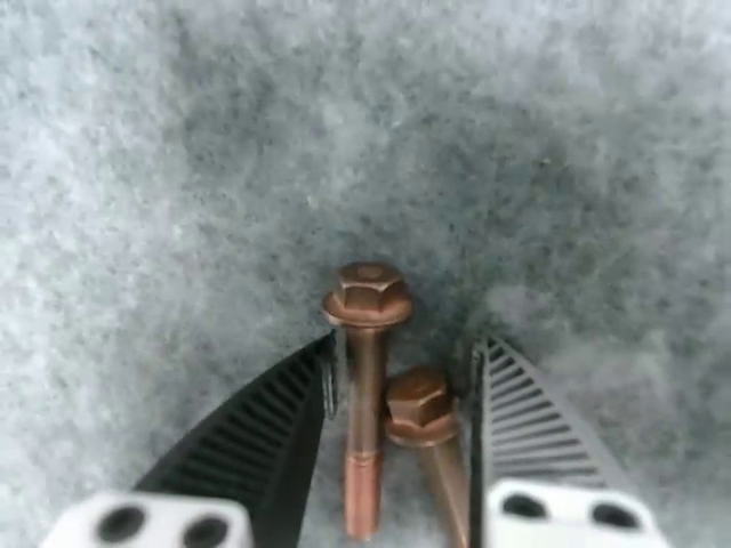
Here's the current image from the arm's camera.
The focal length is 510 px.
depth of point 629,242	0.10 metres
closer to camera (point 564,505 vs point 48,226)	point 564,505
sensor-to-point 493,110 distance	0.10 metres
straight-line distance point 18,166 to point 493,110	0.11 metres
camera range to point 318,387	0.11 metres
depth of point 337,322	0.11 metres
